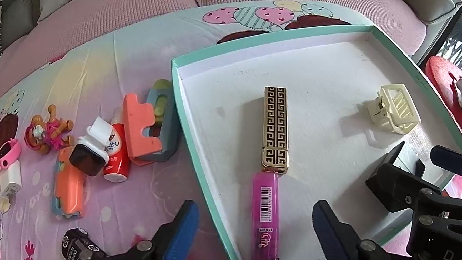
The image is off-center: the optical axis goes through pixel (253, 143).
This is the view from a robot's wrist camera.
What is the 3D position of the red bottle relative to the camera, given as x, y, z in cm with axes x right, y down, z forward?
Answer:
(-12.0, 0.1, 15.9)
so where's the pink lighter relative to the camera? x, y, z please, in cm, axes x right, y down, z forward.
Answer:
(0.8, 5.3, 14.6)
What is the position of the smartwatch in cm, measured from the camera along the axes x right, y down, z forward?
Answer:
(-13.1, 0.1, 13.0)
